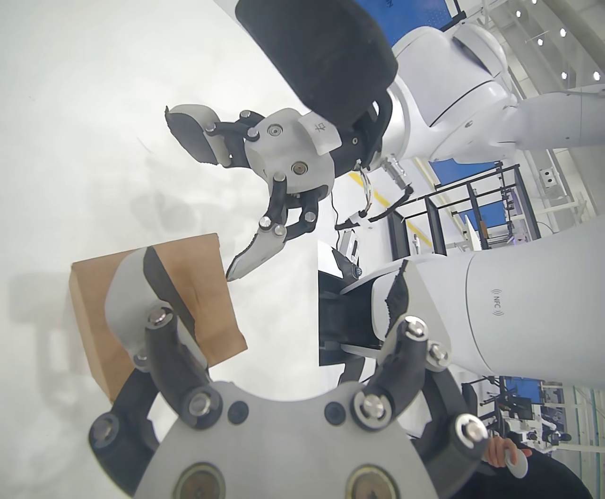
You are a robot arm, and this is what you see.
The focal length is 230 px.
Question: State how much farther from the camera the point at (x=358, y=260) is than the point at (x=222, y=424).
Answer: 1609mm

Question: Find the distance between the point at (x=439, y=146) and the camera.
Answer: 187mm

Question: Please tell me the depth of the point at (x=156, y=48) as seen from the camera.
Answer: 265mm

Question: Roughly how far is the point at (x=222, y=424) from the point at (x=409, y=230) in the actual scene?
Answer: 2943mm

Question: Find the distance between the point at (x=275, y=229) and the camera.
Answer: 167mm

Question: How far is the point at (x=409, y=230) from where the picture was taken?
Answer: 2614mm

